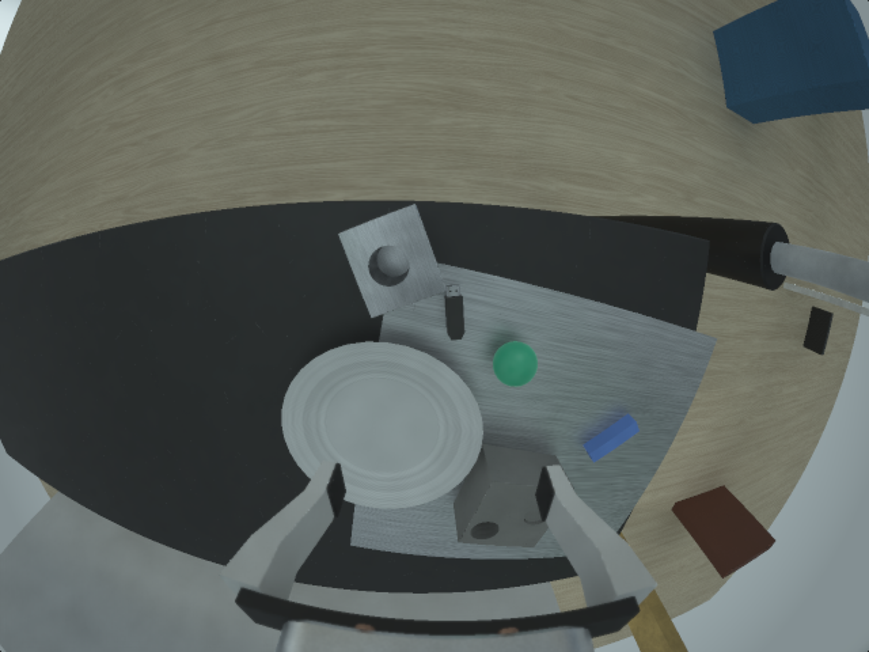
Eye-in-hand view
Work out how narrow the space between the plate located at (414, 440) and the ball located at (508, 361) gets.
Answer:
1 inch
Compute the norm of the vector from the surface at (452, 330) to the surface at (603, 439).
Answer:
9 inches
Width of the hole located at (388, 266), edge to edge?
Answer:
1 inch
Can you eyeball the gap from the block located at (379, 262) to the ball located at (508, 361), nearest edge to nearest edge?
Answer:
3 inches
